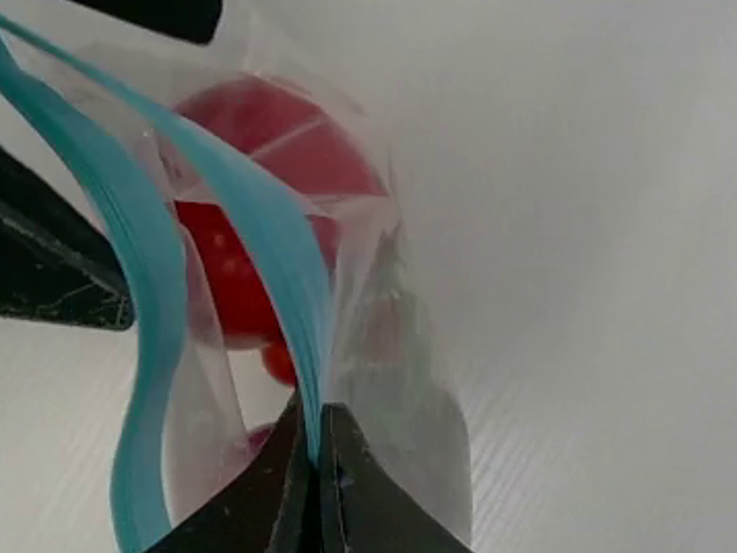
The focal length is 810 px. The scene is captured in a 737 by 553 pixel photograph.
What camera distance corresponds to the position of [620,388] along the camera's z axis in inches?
13.96

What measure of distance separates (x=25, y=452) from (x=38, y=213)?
0.810 ft

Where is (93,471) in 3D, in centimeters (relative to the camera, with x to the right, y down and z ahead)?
(-11.4, 8.1, 32.9)

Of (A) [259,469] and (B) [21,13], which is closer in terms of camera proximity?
(A) [259,469]

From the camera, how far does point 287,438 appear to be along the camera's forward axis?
0.120 m

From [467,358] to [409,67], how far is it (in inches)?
5.02

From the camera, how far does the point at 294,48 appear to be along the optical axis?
0.348 metres

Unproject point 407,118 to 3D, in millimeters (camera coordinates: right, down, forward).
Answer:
(17, -67, 351)

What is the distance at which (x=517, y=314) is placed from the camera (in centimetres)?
35.2

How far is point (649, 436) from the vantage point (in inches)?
13.98

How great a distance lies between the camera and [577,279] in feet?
1.165

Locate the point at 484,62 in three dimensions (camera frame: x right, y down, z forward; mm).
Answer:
(50, -92, 356)

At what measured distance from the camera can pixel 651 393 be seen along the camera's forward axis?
0.356 metres

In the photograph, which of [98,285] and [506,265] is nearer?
[98,285]

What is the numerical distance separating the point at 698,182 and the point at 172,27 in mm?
265

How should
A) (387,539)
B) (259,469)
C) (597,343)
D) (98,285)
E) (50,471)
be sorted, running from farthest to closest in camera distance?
(597,343) → (50,471) → (98,285) → (259,469) → (387,539)

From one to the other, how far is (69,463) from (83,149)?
0.841 ft

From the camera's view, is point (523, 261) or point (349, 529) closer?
point (349, 529)

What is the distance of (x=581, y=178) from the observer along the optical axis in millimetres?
358

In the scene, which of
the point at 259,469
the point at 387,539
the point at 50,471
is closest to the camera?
the point at 387,539

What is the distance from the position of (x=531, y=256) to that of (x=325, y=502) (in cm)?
27.0

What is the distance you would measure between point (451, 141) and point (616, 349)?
0.379 ft

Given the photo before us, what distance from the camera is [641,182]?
361 mm
